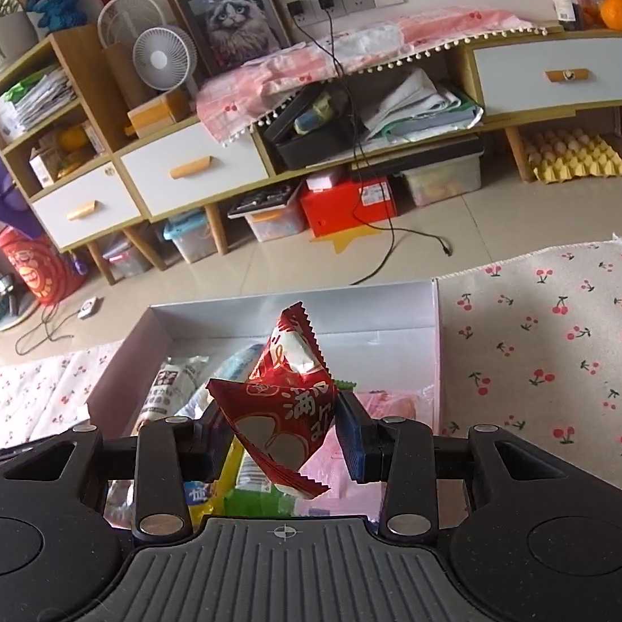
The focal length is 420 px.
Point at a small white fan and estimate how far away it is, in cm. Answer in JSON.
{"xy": [126, 15], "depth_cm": 94.8}
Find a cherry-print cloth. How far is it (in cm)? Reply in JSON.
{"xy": [575, 349], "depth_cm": 23.0}
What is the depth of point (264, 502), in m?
0.19
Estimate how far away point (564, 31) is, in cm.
65.6
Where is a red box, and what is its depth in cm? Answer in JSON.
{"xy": [346, 206], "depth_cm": 102.9}
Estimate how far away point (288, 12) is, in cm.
94.9
